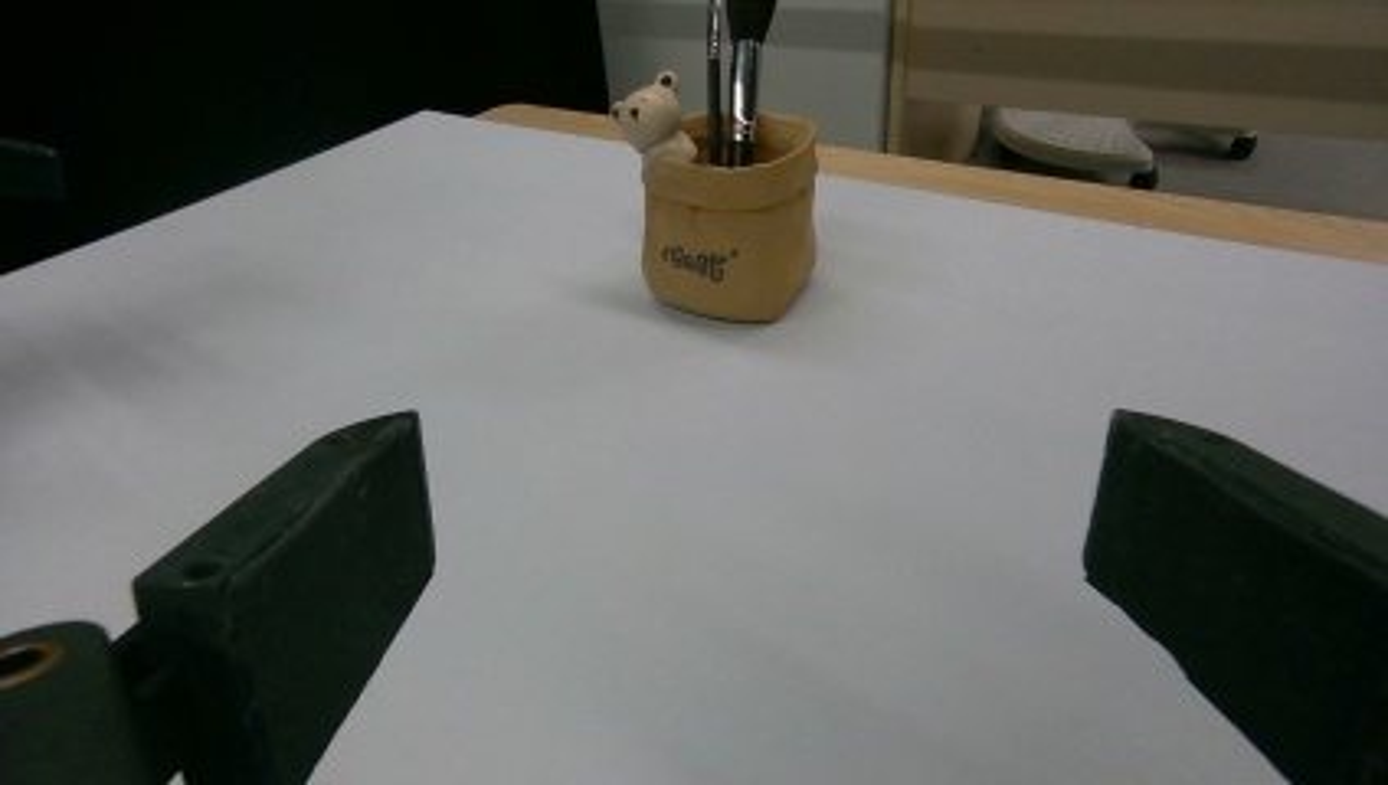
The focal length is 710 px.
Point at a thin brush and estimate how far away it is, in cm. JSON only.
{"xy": [715, 99], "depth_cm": 33.0}
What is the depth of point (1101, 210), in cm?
42.8
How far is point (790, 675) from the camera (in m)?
0.197
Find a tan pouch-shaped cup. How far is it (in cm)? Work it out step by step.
Position in the image: (731, 250)
Opposite edges: (646, 217), (810, 217)
Span in pixels = 810 - 646 = 164 px
Real span ≈ 7.3 cm
Distance from the camera = focal length × real span / span in pixels = 710 × 7.3 / 164 = 31.6 cm
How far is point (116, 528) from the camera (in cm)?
27.1
